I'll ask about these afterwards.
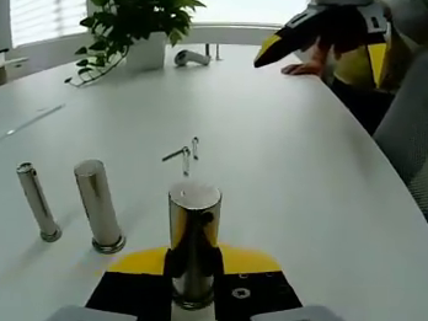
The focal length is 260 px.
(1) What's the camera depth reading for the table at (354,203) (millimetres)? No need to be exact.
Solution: 214 mm.
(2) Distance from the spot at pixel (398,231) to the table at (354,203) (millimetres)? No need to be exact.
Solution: 53 mm.
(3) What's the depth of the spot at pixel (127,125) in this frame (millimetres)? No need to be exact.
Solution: 372 mm.
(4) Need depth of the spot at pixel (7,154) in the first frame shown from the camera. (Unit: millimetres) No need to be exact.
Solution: 279 mm.
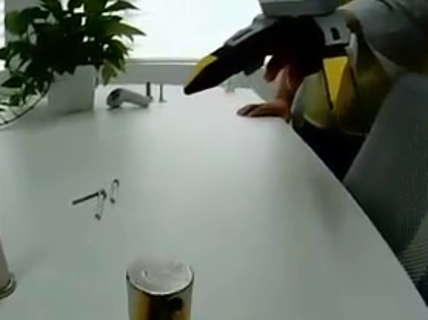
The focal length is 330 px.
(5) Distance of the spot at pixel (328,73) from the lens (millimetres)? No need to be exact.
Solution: 236 mm.
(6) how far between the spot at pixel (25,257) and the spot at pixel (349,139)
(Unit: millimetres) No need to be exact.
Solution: 685 mm.
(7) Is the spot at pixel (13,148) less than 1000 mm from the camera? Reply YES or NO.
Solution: YES.
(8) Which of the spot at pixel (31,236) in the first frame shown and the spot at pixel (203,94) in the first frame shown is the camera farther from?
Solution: The spot at pixel (203,94) in the first frame shown.
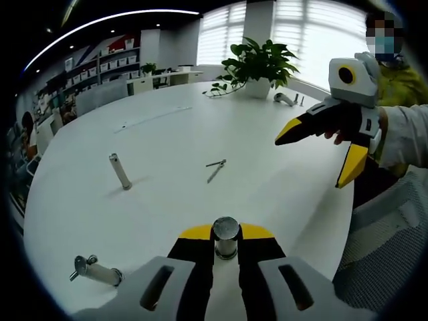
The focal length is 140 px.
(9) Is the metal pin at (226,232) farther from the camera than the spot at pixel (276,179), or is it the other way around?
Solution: The spot at pixel (276,179).
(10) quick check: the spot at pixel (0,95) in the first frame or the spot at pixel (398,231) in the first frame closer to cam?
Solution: The spot at pixel (398,231) in the first frame.
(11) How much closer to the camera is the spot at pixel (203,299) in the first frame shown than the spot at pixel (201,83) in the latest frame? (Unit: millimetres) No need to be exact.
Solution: 912 mm.
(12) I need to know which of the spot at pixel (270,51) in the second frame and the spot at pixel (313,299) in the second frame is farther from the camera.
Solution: The spot at pixel (270,51) in the second frame.
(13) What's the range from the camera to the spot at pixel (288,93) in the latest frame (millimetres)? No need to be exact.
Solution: 1154 mm.
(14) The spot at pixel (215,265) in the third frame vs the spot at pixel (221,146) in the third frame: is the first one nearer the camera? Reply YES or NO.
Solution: YES.
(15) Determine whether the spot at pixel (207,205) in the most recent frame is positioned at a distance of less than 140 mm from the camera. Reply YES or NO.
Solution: NO.
